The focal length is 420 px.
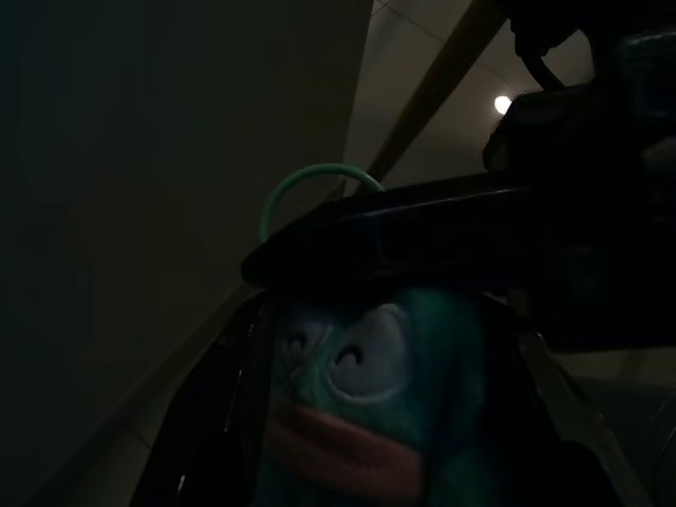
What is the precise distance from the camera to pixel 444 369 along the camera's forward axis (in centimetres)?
8.8

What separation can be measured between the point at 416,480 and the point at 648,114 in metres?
0.083

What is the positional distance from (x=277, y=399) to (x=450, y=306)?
0.044m

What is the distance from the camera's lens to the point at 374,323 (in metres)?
0.096

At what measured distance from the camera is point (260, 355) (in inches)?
3.42

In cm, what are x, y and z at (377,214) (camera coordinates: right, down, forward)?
(0.9, -0.9, 9.3)

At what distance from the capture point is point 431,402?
0.087 metres

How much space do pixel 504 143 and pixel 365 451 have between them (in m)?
0.077

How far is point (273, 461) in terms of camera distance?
3.54 inches

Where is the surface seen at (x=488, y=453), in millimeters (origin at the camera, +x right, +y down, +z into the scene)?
(30, 40, 85)

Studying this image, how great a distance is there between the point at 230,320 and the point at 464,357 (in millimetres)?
50

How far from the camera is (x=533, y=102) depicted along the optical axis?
9.9 centimetres

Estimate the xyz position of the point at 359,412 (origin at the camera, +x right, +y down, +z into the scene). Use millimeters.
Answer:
(5, 33, 89)

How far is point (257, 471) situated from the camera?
83 millimetres

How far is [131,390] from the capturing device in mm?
644

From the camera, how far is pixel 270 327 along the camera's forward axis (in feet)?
0.345

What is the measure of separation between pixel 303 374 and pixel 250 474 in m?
0.027
